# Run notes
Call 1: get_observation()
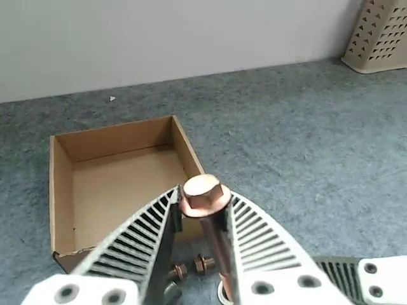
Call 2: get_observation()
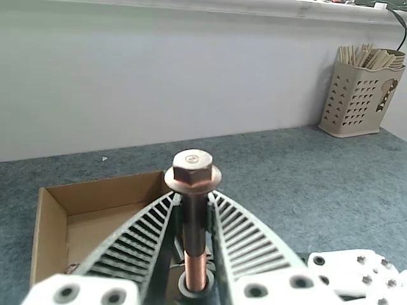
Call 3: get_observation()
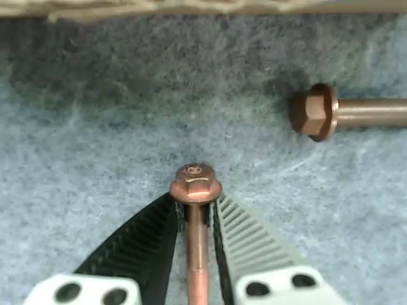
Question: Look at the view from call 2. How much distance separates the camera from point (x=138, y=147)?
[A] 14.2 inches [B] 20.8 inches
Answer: [B]

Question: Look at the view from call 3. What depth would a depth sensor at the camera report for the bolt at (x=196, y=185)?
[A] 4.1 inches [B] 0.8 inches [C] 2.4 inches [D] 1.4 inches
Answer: [A]

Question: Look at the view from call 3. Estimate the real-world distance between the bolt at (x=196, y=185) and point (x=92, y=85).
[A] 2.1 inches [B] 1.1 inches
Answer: [A]

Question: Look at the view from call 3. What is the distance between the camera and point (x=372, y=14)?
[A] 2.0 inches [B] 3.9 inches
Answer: [B]

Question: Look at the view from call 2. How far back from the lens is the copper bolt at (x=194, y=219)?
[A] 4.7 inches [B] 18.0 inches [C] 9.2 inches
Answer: [A]

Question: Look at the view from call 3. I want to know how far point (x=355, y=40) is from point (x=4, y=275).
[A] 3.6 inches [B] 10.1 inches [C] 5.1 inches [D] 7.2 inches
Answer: [D]

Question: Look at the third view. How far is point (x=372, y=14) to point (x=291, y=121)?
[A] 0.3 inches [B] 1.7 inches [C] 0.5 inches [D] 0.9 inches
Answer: [B]

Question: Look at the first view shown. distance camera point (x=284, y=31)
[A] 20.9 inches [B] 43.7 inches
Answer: [A]

